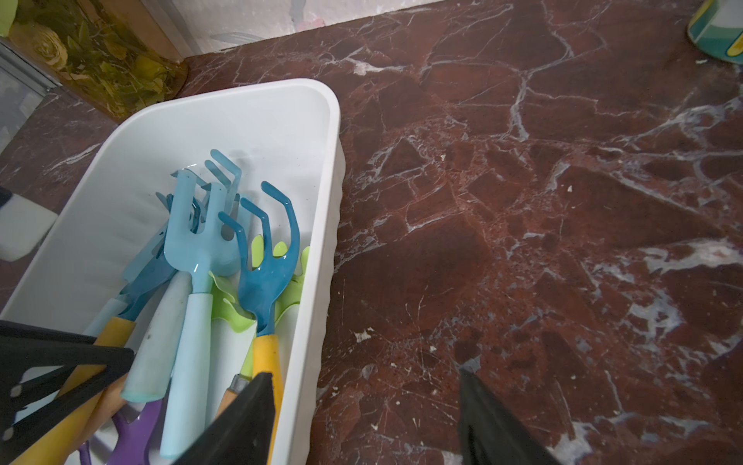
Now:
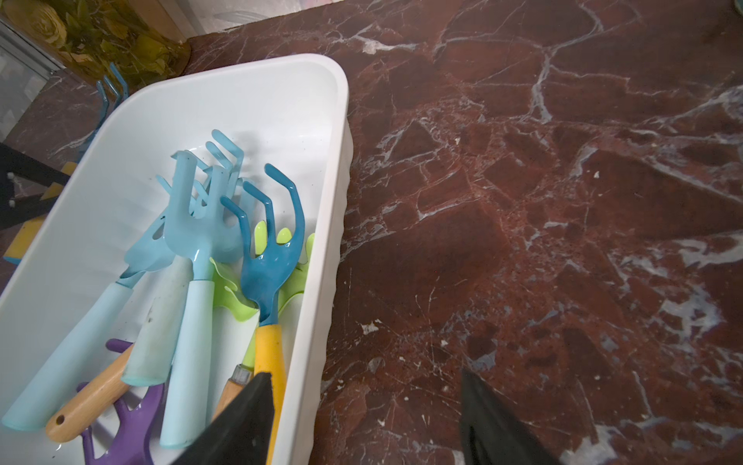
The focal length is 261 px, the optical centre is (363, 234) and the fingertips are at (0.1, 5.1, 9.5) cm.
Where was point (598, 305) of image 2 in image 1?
[573, 310]
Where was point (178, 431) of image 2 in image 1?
[177, 441]
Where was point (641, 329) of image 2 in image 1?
[611, 331]
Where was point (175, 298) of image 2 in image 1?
[174, 313]
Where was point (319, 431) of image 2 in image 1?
[315, 437]
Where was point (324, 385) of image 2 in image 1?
[319, 393]
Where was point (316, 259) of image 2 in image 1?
[311, 271]
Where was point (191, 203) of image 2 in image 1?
[190, 219]
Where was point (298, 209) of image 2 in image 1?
[293, 223]
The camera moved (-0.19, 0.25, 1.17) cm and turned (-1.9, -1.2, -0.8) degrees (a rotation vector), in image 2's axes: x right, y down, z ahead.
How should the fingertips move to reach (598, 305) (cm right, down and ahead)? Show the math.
Same point in image 1: (573, 310)
Lens distortion: small
Corrected for the turn = (573, 310) rotated by (1.9, 1.2, 0.8) degrees = (579, 305)
Shift in x = 579 - 598 = -19 px
Pixels from centre = 579 - 363 = 216 px
Depth = (focal length * move right - pixels from centre * move ahead) / shift = (261 * (-0.19) - 216 * 1.17) / (-19) = (-49.59 - 252.72) / (-19) = -302.31 / (-19) = 15.9 cm
Right of the camera ~ 14.4 cm
Down from the camera ~ 4.0 cm
From the fingertips = (right, down, depth) - fingertips = (14.4, 4.0, 15.9) - (0.1, 5.1, 9.5) = (14.3, -1.1, 6.4) cm
Would the fingertips close on that exact spot? no
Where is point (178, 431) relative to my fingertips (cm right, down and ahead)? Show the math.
Same point in image 1: (177, 441)
Lens distortion: small
Corrected for the turn = (177, 441) rotated by (1.9, 1.2, 0.8) degrees = (187, 422)
Shift in x = 187 - 178 = 9 px, too small to triangulate
Estimated depth ~ 17.0 cm
Right of the camera ~ -12.1 cm
Down from the camera ~ 12.0 cm
From the fingertips = (right, down, depth) - fingertips = (-12.1, 12.0, 17.0) - (0.1, 5.1, 9.5) = (-12.2, 6.9, 7.5) cm
Would the fingertips close on that exact spot? no
